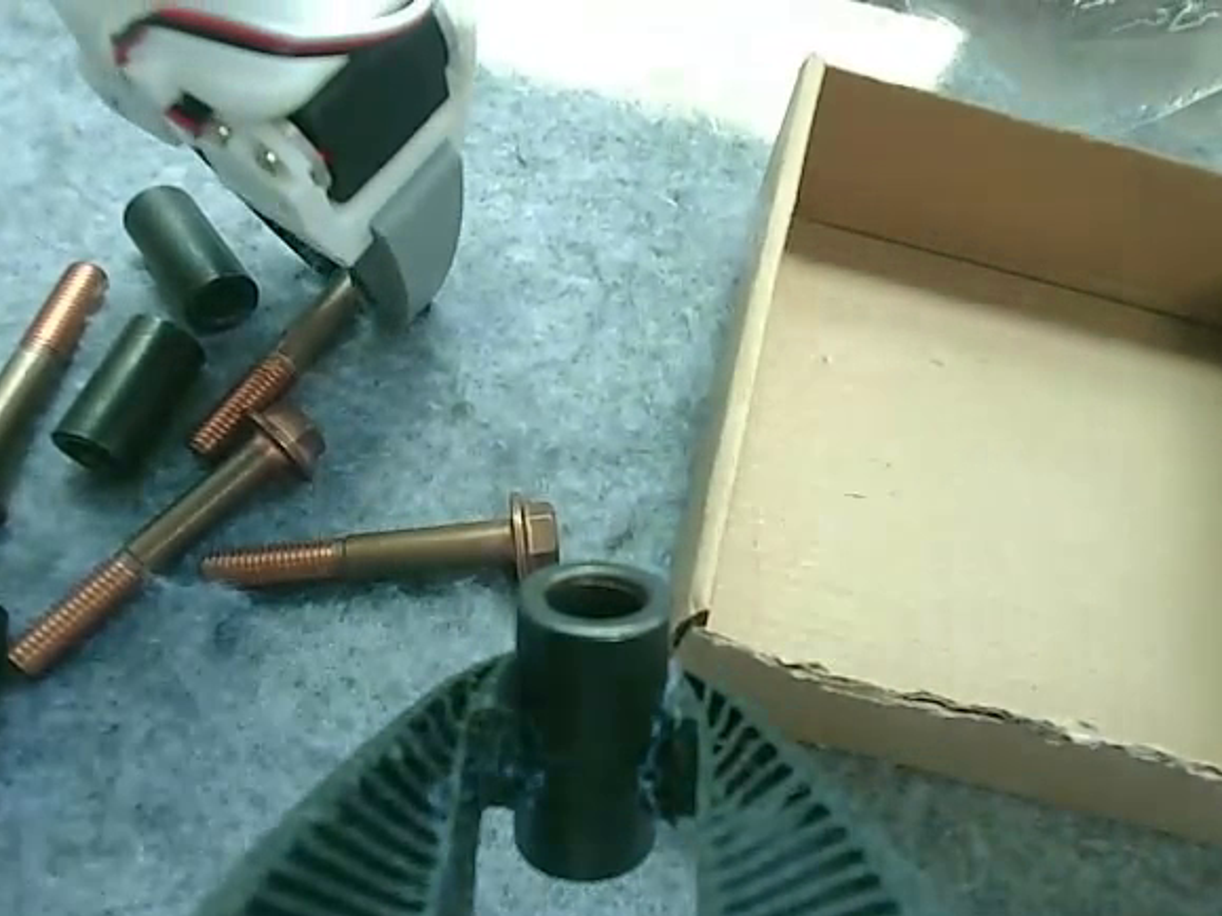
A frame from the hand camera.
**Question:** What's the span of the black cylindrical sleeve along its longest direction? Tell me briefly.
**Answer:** Around 1.5 inches, longest side.

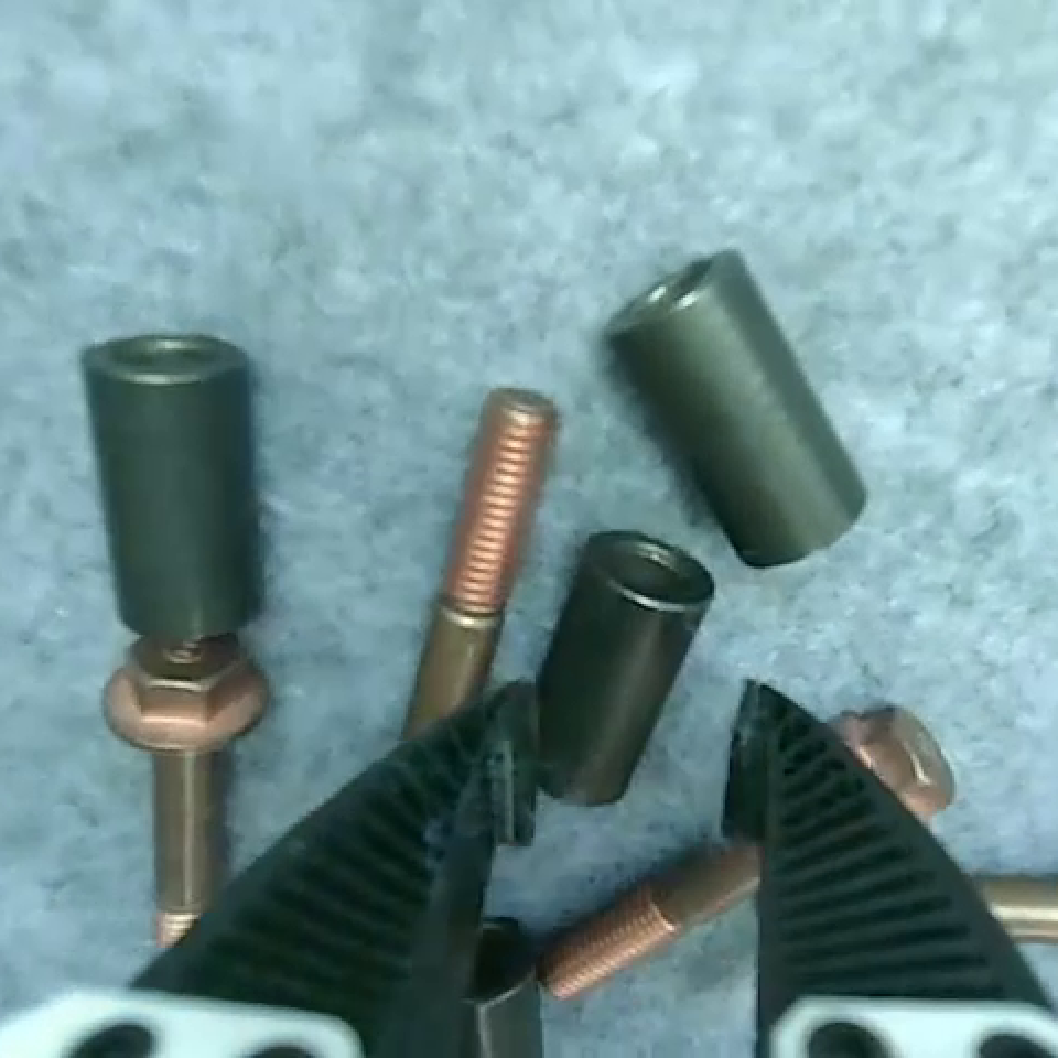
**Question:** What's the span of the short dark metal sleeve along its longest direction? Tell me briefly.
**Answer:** Around 1.5 inches, longest side.

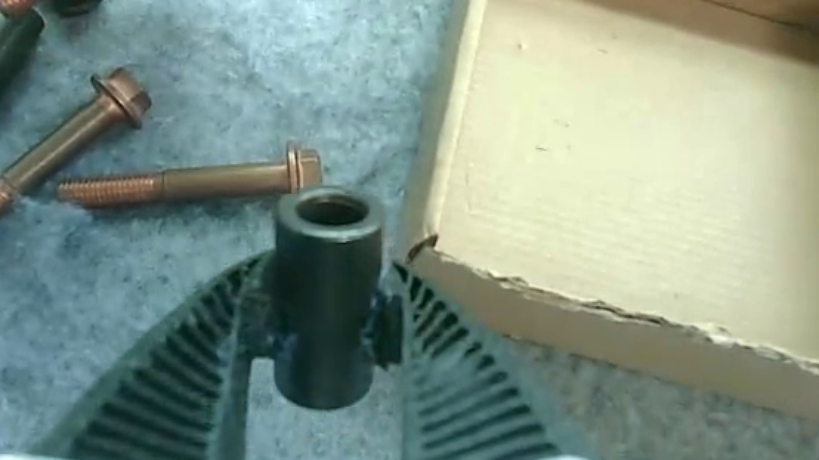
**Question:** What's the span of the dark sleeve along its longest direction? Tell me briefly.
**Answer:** Around 1.5 inches, longest side.

